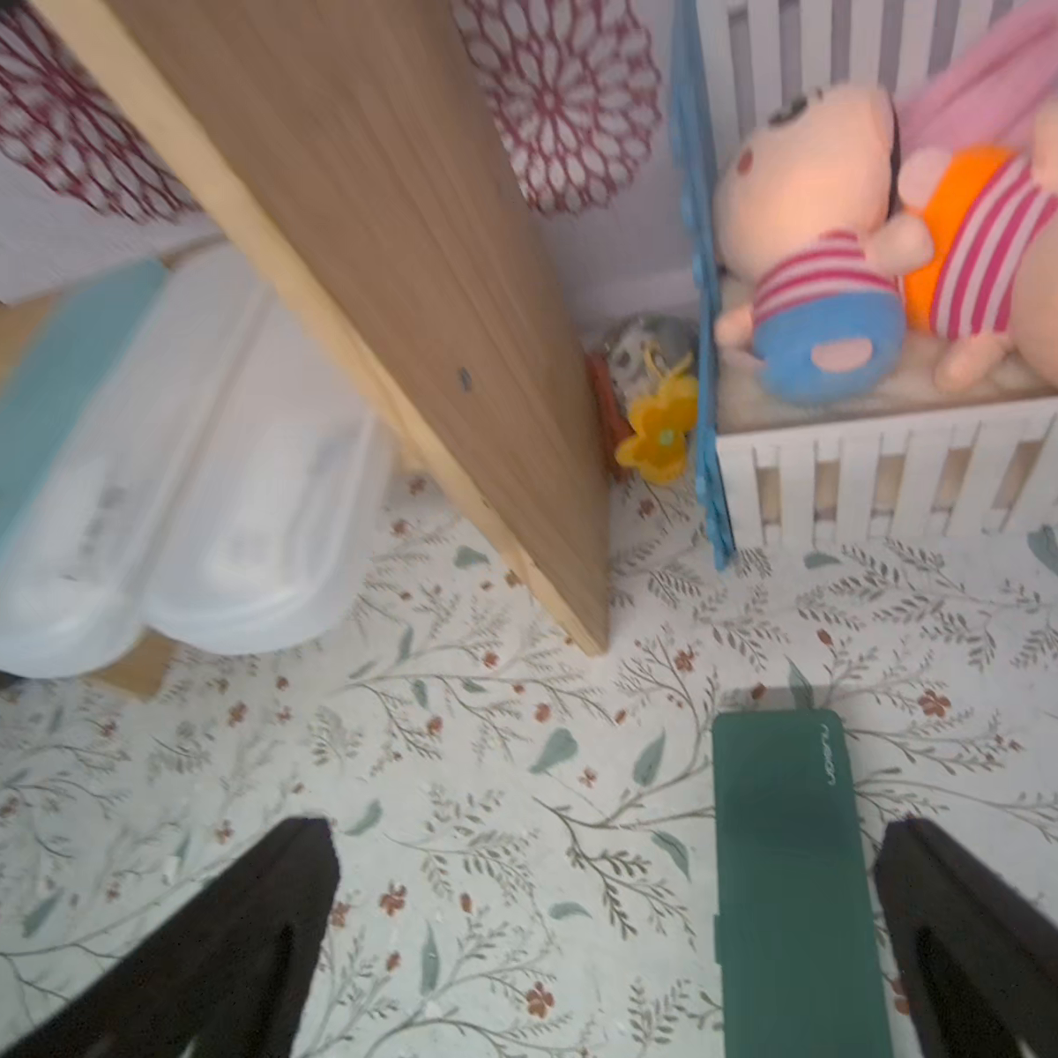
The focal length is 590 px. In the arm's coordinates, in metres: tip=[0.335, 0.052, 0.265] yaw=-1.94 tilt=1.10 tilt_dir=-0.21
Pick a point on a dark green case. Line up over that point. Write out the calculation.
Dark green case: at (798, 935)
Where the gripper would land: (752, 931)
Error right in the picture: about 0.021 m
Error up in the picture: about -0.002 m
Picture right, in the arm's axes = (cos(yaw), sin(yaw)) = (cos(-1.94), sin(-1.94)) = (-0.361, -0.933)
Picture up, in the arm's axes = (-sin(yaw), cos(yaw)) = (0.933, -0.361)
Move = error right * picture right + error up * picture up = 0.021 * (-0.361, -0.933) + (-0.002) * (0.933, -0.361) = (-0.009, -0.019) m
Target = tip + move = (0.335, 0.052) + (-0.009, -0.019) = (0.326, 0.033) m
Length of the move = sqrt((-0.009)^2 + (-0.019)^2) = 0.021 m
Lined up before the move (within 0.02 m)? 0.021 >= 0.02, so no
